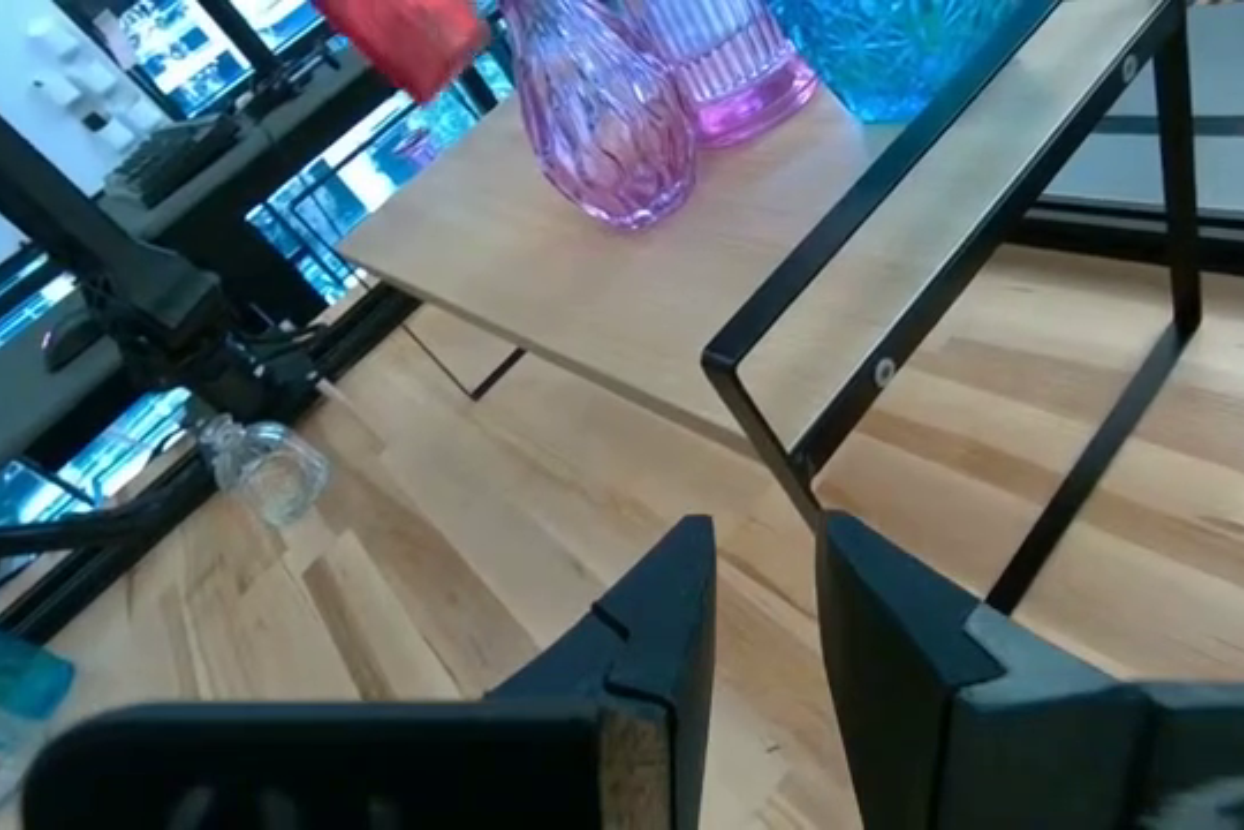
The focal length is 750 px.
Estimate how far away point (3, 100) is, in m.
2.368
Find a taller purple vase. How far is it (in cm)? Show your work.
Position in the image: (604, 116)
Opposite edges: (525, 126), (675, 89)
Size in pixels = √((675 − 525)² + (126 − 89)²) = 154 px
Real size ≈ 5.4 cm
Distance from the camera = focal length × real size / size in pixels = 750 × 5.4 / 154 = 26.3 cm
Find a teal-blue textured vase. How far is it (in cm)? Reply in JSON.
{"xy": [888, 49], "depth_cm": 22.4}
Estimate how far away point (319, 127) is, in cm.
99.4
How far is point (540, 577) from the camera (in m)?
0.404
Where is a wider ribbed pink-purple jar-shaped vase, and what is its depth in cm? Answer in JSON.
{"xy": [749, 81], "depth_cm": 28.3}
